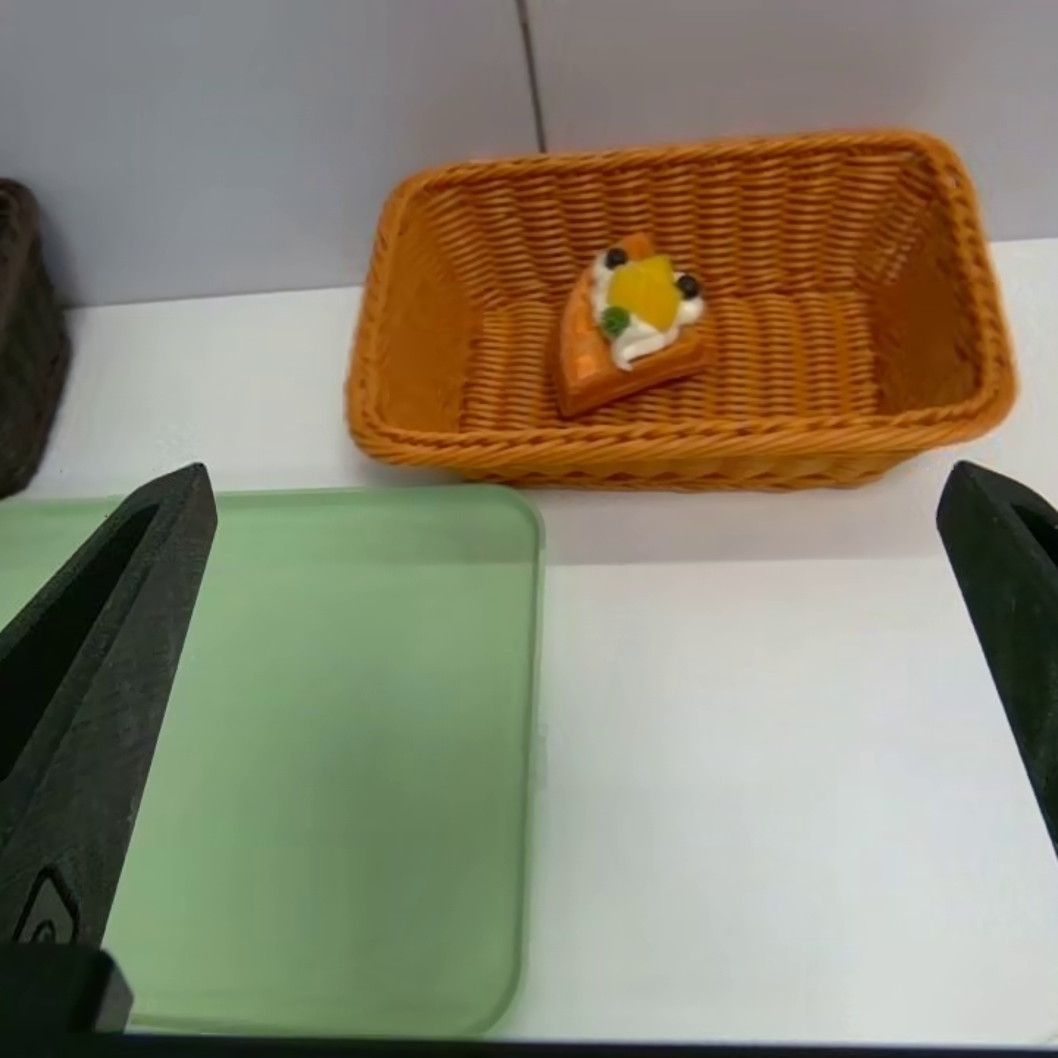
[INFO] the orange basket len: 294 mm
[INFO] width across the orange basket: 182 mm
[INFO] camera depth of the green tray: 416 mm
